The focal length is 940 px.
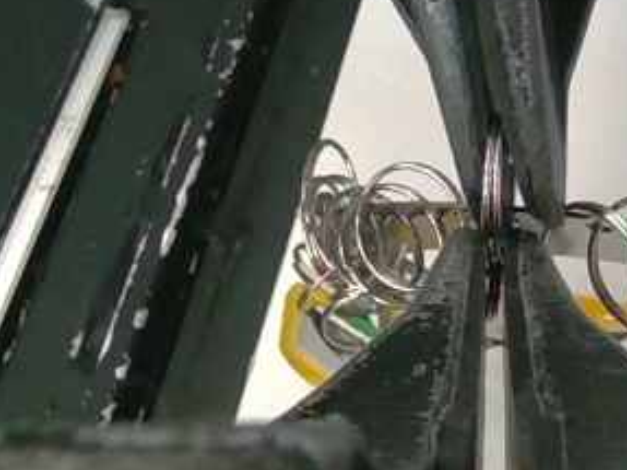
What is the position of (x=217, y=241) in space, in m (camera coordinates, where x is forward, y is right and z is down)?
(0.361, -0.033, 0.002)

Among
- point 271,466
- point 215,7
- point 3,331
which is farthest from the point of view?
point 215,7

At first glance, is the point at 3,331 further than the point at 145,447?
Yes

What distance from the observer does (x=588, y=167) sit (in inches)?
13.18

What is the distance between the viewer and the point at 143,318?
1.136 feet

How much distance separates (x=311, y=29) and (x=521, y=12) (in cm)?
26.2

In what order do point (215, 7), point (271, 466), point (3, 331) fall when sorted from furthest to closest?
point (215, 7)
point (3, 331)
point (271, 466)

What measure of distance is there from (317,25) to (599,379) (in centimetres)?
31.6

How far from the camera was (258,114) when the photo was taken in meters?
0.38

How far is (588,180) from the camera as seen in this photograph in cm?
33.3

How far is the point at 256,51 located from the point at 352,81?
4.3 cm

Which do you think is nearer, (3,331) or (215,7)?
(3,331)

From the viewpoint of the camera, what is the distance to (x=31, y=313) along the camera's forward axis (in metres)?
0.35

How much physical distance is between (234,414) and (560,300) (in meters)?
0.24

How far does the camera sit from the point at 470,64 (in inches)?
5.25

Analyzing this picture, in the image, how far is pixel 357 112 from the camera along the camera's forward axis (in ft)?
1.18

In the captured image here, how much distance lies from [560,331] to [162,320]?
26.3cm

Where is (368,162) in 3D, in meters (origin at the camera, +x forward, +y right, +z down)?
(0.353, 0.021, -0.027)

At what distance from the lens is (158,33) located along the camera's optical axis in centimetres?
38.7

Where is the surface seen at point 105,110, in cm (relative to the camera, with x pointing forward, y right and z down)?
(38.2, -7.7, -4.9)

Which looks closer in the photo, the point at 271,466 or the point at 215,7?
the point at 271,466

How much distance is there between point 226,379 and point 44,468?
12.13 inches

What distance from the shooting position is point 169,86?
37.8cm
